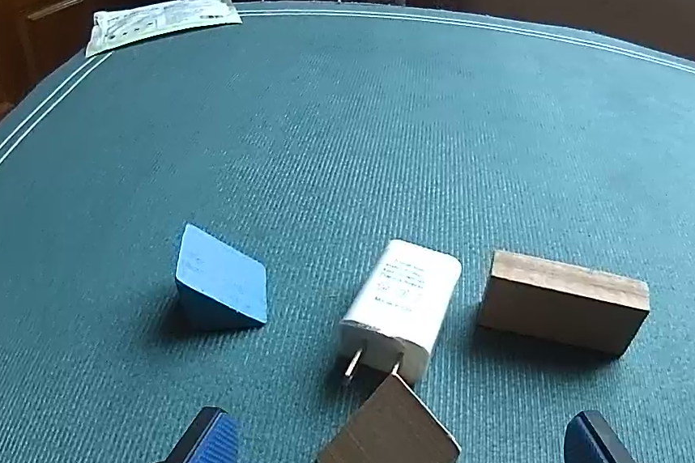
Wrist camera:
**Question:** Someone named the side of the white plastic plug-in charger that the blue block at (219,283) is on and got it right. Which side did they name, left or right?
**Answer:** Left

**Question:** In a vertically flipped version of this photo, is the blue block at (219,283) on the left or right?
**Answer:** Left

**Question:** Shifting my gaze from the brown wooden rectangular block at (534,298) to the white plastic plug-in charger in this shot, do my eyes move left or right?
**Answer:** Left

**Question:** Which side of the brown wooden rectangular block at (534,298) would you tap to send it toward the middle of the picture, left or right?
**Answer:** Right

